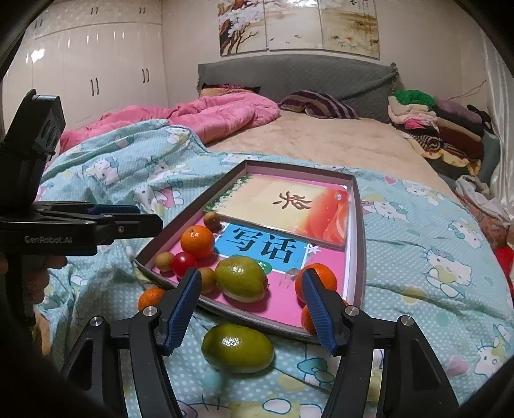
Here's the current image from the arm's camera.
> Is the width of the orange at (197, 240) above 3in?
No
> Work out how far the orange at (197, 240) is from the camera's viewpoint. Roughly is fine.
8in
